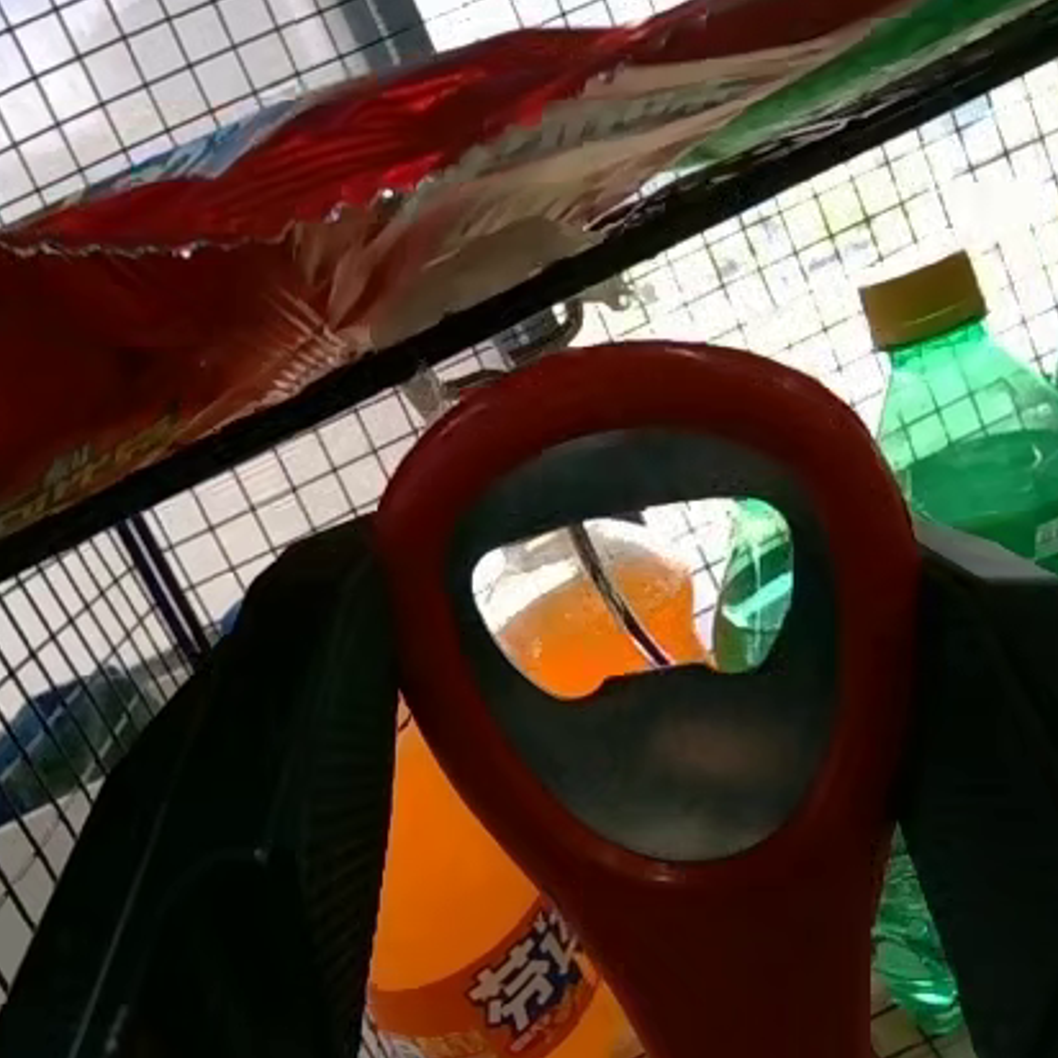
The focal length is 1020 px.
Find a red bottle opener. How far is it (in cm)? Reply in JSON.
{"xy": [699, 815], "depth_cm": 8.8}
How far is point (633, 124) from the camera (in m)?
0.09
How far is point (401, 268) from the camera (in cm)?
8.8
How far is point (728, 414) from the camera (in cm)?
8.0
